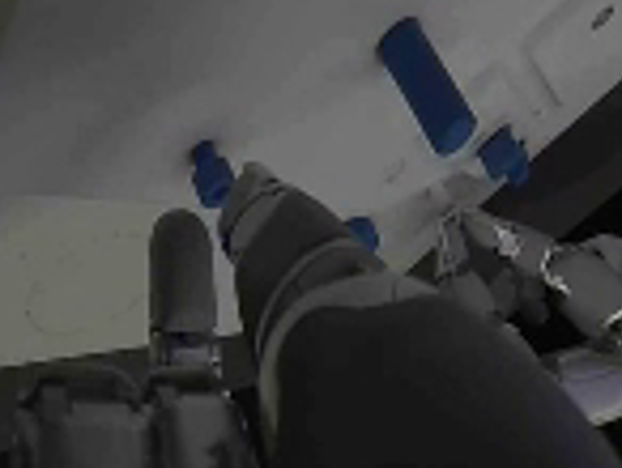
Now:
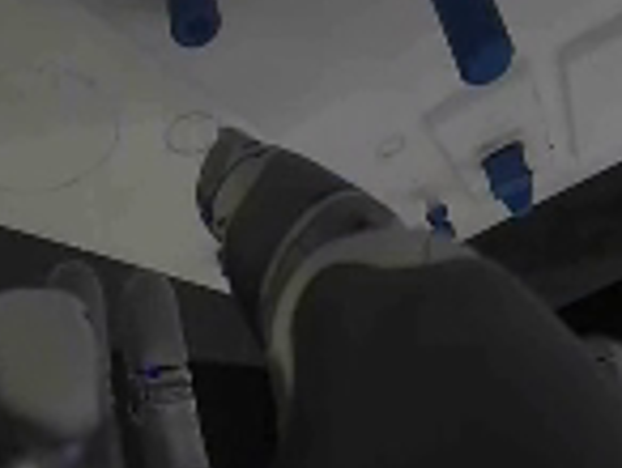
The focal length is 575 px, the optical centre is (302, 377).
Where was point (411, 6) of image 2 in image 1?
[384, 89]
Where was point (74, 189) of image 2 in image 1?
[136, 308]
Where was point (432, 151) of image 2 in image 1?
[430, 160]
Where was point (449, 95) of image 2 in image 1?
hidden
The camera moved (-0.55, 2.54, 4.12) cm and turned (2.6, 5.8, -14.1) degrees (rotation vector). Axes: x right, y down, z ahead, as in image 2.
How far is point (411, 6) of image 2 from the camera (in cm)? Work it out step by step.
In image 1: (384, 89)
Lens distortion: too large to triangulate
Depth: about 16.7 cm
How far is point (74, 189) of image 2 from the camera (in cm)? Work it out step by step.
In image 1: (136, 308)
Lens distortion: too large to triangulate
Depth: about 22.1 cm
